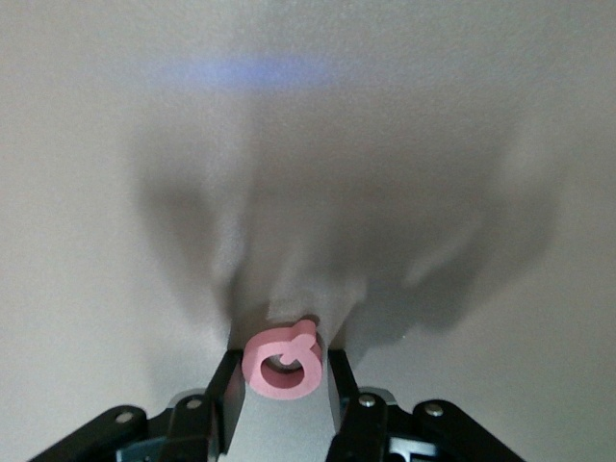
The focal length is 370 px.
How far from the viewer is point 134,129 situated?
118 mm

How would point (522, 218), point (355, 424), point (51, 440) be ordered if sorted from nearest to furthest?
1. point (355, 424)
2. point (522, 218)
3. point (51, 440)

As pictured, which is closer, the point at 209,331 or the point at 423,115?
the point at 423,115

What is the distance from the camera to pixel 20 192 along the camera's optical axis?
0.129 m

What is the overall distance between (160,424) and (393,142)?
11.3 cm

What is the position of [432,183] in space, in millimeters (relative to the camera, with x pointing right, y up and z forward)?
(41, 16, 123)

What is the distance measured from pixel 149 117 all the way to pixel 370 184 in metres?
0.074

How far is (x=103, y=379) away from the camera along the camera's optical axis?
170 millimetres

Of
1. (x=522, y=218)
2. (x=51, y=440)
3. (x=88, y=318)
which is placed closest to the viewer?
(x=522, y=218)

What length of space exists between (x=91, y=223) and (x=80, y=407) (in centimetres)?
10.5

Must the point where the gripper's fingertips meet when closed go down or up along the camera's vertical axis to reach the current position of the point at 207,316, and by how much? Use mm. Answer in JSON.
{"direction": "up", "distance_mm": 26}

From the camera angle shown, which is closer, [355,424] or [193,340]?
[355,424]

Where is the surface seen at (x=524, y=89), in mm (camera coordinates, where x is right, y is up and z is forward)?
(63, 42, 110)

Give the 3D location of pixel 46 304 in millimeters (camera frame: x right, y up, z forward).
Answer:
(-108, -30, 151)

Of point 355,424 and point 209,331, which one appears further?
point 209,331

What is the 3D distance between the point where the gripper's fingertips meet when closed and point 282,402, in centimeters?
1.9

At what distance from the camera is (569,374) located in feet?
0.525

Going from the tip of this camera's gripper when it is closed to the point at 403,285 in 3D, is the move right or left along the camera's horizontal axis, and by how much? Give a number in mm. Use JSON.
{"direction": "right", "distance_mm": 46}

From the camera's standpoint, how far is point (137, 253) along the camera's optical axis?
13.9cm

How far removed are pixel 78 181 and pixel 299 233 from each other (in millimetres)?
78

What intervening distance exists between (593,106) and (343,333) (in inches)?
4.52

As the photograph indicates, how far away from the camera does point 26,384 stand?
17.3 cm

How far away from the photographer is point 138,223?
0.437 feet

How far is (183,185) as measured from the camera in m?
0.126

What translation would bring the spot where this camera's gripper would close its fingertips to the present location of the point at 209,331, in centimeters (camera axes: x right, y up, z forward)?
(-3.1, 1.8, -0.9)

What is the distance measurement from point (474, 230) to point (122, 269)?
131mm

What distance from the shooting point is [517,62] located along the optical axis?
0.348 ft
